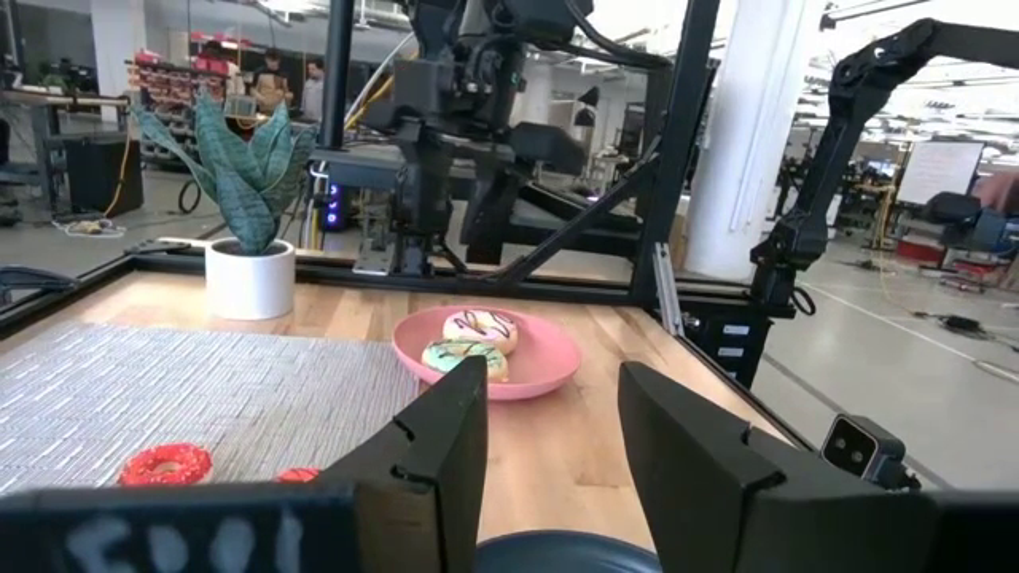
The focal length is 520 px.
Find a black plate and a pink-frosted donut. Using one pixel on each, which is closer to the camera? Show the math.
Black plate: at (526, 548), depth: about 29.5 cm
Pink-frosted donut: at (472, 325), depth: about 54.4 cm
Compare the depths: 29.5 < 54.4
Answer: black plate
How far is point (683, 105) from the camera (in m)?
0.777
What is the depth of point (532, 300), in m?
0.800
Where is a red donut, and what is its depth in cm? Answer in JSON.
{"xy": [171, 463], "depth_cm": 32.5}
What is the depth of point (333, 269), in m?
0.726
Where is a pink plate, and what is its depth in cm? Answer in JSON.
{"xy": [546, 355], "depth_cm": 56.0}
